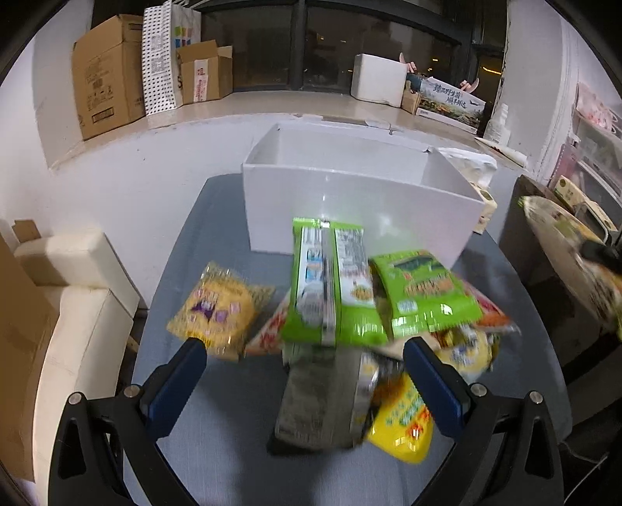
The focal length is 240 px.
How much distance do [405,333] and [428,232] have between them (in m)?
0.15

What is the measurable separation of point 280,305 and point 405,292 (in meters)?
0.11

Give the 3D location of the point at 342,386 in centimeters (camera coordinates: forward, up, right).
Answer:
(14.1, -7.5, 2.3)

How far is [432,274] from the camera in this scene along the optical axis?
207mm

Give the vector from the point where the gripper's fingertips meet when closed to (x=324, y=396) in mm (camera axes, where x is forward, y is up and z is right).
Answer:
(15, -51, 13)

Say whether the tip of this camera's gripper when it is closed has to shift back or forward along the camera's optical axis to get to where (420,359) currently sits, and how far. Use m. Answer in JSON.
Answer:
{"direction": "back", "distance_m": 0.039}

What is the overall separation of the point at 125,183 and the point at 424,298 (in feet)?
2.07

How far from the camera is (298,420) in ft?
0.48

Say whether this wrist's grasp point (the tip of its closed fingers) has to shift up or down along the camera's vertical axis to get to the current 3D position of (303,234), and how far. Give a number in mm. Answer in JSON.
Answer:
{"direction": "up", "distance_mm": 70}

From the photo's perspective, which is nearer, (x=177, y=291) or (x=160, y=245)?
(x=177, y=291)

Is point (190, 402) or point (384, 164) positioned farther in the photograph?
point (384, 164)

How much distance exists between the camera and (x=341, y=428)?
12.8 centimetres

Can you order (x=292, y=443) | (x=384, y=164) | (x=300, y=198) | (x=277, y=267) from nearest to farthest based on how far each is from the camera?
(x=292, y=443)
(x=300, y=198)
(x=277, y=267)
(x=384, y=164)

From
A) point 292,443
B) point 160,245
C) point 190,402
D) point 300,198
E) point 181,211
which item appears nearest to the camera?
point 292,443

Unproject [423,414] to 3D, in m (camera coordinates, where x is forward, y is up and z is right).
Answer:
(0.156, -0.121, 0.098)

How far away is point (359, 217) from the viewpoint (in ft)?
0.84

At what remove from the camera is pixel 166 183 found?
44.9 centimetres

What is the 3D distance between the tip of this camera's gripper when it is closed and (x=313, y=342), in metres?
0.04

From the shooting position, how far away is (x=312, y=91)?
74.1cm

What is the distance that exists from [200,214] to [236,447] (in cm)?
33.5

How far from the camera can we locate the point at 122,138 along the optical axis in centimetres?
34.9

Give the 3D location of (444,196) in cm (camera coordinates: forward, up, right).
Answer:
(22.1, 8.0, 15.0)

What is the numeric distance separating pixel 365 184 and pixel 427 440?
0.24 meters

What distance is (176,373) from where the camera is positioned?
0.251ft

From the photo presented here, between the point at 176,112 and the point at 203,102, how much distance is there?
13.4 cm

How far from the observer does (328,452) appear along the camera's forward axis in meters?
0.15
